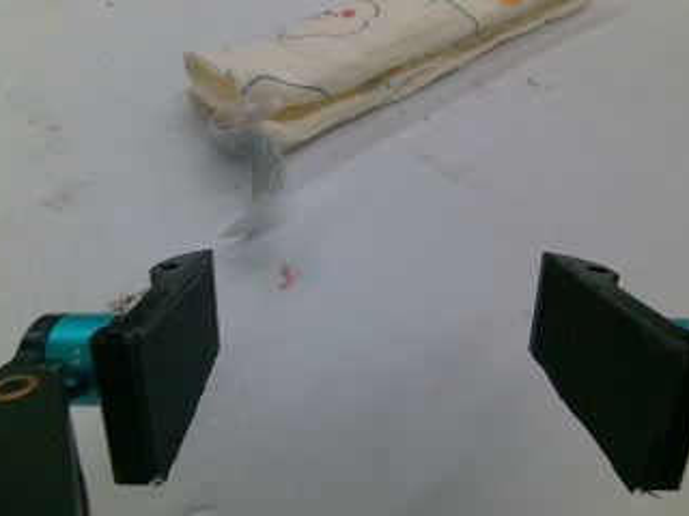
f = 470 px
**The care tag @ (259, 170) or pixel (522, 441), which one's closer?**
Of pixel (522, 441) and the care tag @ (259, 170), the lower depth value goes to pixel (522, 441).

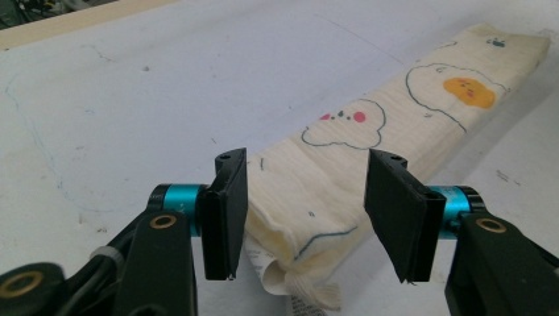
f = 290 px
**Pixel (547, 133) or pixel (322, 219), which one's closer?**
Of pixel (322, 219) and pixel (547, 133), the lower depth value goes to pixel (322, 219).

